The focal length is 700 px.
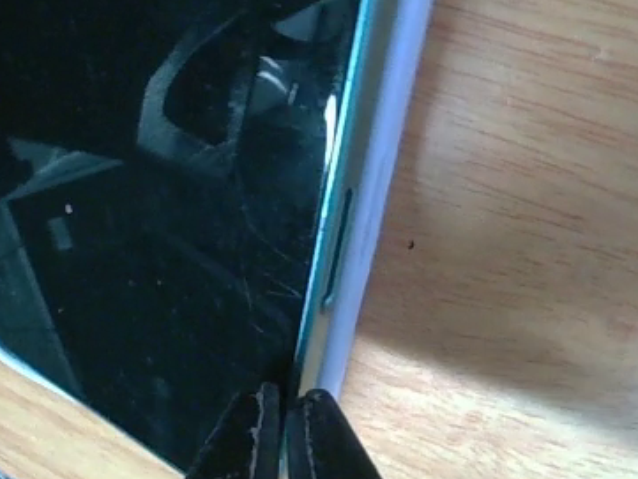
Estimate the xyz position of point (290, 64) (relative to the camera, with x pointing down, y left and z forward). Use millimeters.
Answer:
(-20, 3, 78)

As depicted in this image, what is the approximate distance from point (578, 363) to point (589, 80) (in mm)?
40

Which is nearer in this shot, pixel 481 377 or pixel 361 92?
pixel 361 92

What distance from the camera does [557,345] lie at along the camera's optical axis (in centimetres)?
10.0

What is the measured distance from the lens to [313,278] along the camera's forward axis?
90 millimetres

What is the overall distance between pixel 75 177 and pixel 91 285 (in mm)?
18

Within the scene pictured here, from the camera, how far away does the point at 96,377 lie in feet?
0.39

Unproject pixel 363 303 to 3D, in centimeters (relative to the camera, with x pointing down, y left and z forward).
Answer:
(1.0, -0.7, 10.9)

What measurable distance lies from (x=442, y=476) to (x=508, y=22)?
0.242 ft

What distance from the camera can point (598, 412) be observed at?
0.334ft

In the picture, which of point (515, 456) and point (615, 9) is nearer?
point (615, 9)

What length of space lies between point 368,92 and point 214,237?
0.095 feet

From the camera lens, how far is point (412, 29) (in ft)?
0.27

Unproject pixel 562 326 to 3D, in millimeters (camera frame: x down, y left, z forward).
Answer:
(12, -33, 98)

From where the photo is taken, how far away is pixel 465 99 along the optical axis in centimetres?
8.9

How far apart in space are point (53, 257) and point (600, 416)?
85 millimetres

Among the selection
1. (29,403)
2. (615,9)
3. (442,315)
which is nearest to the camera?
(615,9)

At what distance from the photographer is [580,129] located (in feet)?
0.28

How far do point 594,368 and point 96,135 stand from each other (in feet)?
0.25

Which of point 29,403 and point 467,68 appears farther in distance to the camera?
point 29,403

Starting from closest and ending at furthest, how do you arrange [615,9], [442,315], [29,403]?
[615,9] < [442,315] < [29,403]

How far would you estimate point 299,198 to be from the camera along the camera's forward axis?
8.5 centimetres

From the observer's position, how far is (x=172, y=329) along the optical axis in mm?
104
